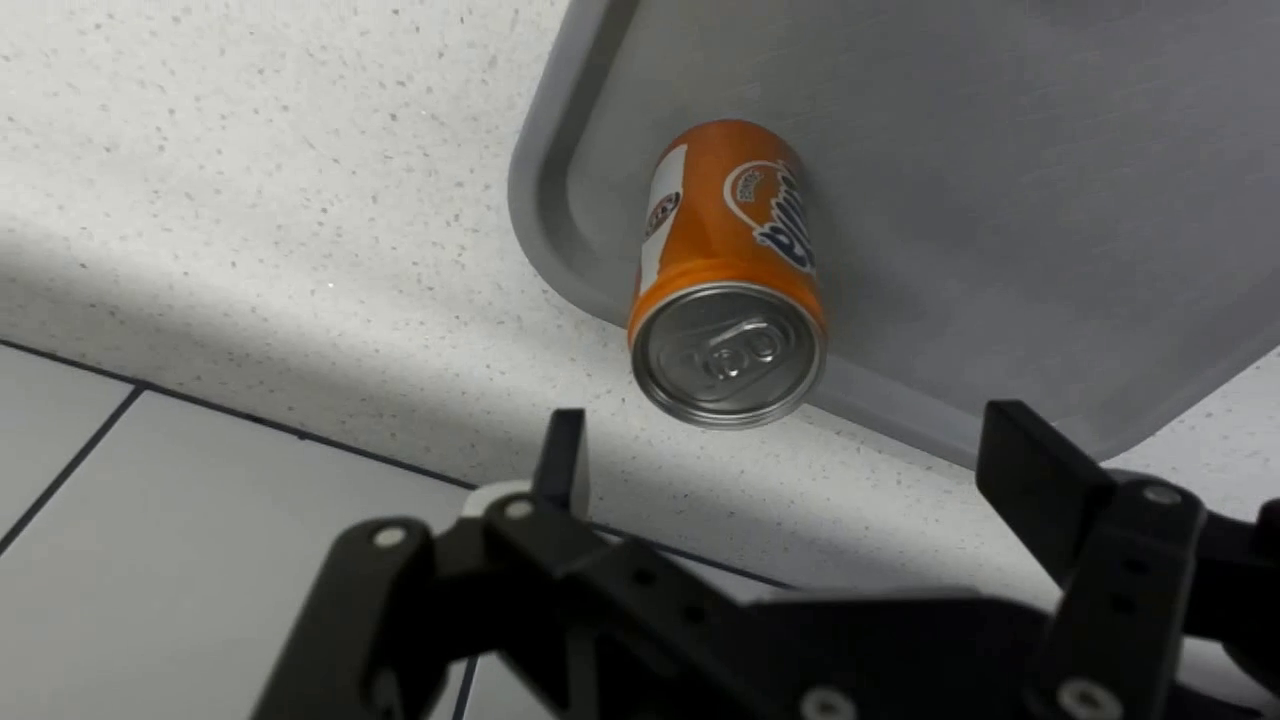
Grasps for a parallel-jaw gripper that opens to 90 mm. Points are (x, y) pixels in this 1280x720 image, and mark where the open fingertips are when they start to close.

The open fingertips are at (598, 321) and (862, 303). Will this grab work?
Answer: Yes

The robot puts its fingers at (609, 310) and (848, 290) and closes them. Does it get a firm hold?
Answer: Yes

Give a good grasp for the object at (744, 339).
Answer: [[601, 300], [854, 295]]

